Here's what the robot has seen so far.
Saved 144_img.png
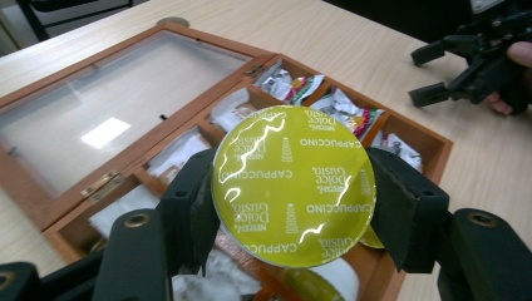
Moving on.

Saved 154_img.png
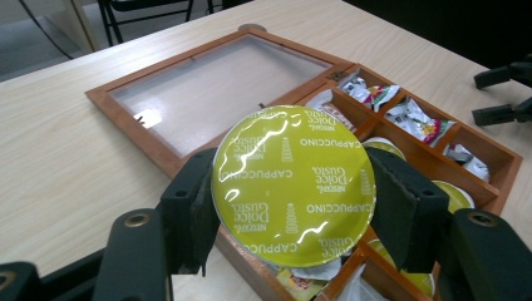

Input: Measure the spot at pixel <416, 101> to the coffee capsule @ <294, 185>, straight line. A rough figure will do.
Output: ~273 millimeters
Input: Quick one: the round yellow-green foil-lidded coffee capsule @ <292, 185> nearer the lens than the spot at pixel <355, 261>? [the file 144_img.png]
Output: yes
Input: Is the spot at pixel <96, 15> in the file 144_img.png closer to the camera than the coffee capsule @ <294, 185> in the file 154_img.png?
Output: no
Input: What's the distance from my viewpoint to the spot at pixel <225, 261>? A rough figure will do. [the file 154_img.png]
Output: ~223 millimeters
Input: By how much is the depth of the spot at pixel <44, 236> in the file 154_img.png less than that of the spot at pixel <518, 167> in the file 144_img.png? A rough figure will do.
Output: 78 millimeters
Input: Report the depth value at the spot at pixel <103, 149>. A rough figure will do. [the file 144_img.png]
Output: ~244 millimeters
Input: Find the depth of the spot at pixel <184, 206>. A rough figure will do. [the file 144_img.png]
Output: ~68 millimeters
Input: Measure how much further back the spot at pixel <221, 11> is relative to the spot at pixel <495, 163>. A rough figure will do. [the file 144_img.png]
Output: ~147 millimeters
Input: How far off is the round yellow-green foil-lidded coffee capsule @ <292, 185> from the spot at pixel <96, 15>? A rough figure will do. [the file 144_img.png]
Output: ~1745 millimeters
